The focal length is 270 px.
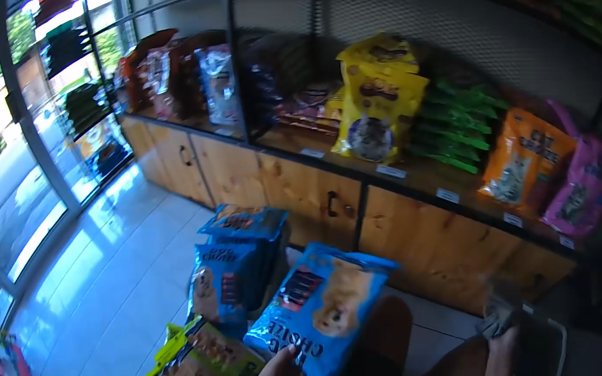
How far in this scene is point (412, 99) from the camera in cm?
60.0

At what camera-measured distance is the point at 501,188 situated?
536 millimetres

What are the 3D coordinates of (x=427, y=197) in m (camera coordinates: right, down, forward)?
(0.319, 0.021, 0.628)

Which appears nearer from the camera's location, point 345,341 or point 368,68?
point 345,341

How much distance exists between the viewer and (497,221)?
55.2 cm

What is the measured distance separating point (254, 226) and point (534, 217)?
0.886m

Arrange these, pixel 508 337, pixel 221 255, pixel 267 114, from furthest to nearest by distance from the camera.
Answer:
pixel 267 114, pixel 221 255, pixel 508 337

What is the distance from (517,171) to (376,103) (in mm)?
394

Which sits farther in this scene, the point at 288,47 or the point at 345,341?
the point at 288,47

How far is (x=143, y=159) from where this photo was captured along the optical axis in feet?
5.255

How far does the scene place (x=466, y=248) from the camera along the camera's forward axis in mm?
667

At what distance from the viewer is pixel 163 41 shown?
1.125 meters

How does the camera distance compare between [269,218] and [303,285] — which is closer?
[303,285]

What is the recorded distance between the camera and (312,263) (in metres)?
0.550

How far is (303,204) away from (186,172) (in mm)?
710

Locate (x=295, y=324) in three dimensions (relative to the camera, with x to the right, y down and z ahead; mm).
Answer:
(-16, 238, 427)

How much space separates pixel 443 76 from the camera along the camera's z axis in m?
0.590

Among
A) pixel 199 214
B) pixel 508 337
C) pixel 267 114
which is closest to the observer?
pixel 508 337

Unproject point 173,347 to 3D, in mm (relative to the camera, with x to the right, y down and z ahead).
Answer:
(-358, 409, 565)

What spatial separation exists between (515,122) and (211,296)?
37.84 inches

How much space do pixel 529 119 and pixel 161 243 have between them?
5.238 feet

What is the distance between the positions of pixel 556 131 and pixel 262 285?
37.89 inches

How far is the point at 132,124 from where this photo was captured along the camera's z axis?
1.309 metres
